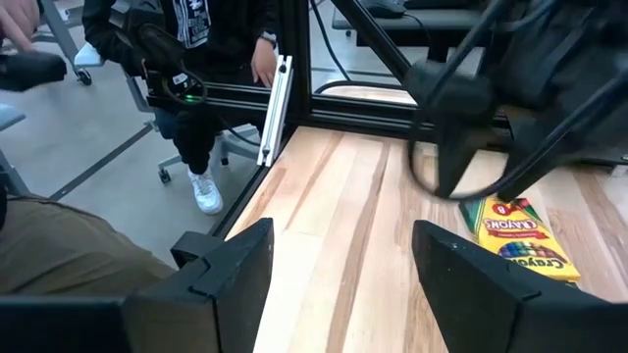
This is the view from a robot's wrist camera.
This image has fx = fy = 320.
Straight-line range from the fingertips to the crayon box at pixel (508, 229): 0.27 m.
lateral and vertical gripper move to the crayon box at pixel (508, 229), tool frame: Right: 0.18 m, down: 0.10 m.
